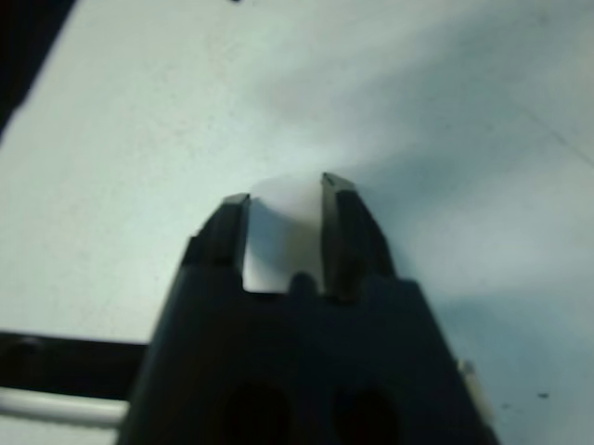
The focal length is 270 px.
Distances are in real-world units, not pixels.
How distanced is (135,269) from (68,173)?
58 millimetres

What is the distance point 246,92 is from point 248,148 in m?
0.026

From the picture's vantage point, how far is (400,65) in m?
0.107

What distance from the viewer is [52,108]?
13.3cm

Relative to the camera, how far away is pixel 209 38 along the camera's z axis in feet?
0.407

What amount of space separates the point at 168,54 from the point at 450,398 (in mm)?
156

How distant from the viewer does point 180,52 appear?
0.411 ft

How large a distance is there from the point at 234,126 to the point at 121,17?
9.0cm

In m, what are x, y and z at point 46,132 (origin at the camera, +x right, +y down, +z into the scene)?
(-0.113, -0.044, 0.131)

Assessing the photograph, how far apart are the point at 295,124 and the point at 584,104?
0.336ft

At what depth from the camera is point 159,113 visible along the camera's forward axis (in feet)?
0.399

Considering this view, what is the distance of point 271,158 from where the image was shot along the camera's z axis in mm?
109

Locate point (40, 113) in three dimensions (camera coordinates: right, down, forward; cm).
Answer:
(-11.9, -5.5, 13.3)

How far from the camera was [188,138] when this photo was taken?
11.7 cm

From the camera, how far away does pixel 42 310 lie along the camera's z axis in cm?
11.5

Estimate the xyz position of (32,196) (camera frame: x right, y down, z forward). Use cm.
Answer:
(-11.5, -1.3, 12.6)

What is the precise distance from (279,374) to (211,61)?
0.128 meters

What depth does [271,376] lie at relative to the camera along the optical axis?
4.2cm
